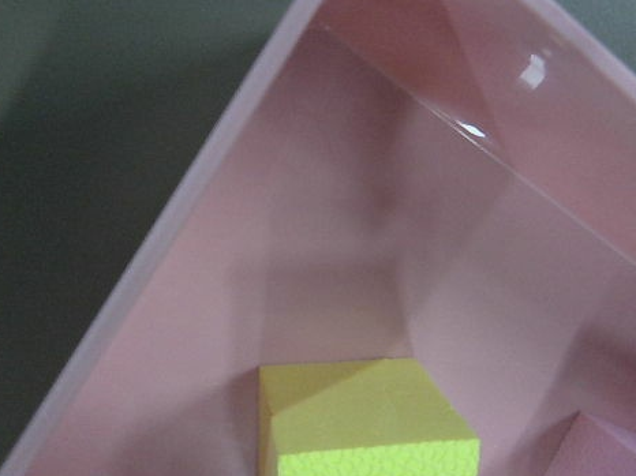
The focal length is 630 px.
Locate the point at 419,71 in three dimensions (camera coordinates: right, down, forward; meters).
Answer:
(0.032, -0.052, 0.200)

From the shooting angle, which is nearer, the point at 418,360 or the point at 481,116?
the point at 481,116

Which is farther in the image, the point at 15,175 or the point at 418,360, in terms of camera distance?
the point at 418,360

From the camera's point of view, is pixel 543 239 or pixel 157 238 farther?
pixel 543 239

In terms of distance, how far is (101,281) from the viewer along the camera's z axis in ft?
0.72

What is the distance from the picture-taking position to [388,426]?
19.1 cm

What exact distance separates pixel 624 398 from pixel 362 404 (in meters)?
0.14

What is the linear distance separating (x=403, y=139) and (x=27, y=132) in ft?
0.41

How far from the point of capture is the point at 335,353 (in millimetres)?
240

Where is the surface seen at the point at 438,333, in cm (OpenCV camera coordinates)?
(4.7, 3.7, 24.6)

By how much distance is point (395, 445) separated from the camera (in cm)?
18.1

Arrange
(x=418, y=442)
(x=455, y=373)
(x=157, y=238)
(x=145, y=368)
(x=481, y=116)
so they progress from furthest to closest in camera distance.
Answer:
(x=455, y=373) > (x=145, y=368) > (x=481, y=116) > (x=418, y=442) > (x=157, y=238)

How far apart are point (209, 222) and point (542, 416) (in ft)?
0.53

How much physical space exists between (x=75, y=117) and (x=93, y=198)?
0.03 meters

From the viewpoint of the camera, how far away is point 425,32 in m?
0.17

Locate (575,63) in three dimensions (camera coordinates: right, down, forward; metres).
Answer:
(0.053, -0.036, 0.131)

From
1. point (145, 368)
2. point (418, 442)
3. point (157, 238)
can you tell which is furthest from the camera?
point (145, 368)

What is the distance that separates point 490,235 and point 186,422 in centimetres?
13.5

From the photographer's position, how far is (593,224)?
0.799ft

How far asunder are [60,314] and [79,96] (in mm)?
74

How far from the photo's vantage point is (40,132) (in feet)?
0.68

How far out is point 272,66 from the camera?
0.376 ft

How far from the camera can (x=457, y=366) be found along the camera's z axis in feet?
0.82
